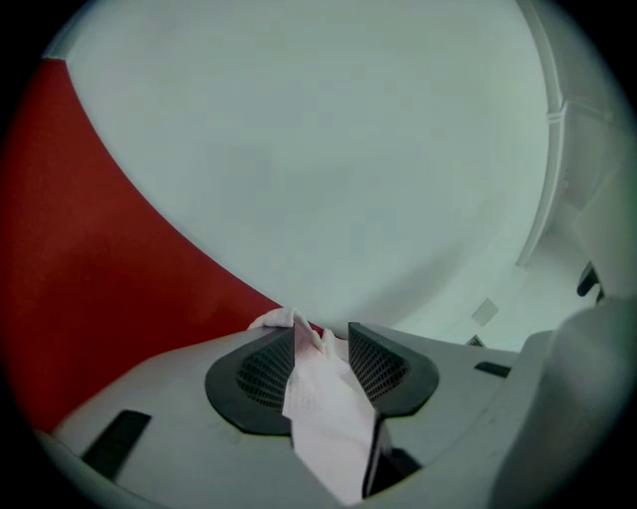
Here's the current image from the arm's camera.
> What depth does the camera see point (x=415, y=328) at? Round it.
19 in
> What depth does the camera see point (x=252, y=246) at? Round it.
6 in
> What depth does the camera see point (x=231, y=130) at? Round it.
4 in
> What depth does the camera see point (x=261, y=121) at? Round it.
4 in
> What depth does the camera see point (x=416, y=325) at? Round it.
18 in
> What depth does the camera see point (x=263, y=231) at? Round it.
6 in
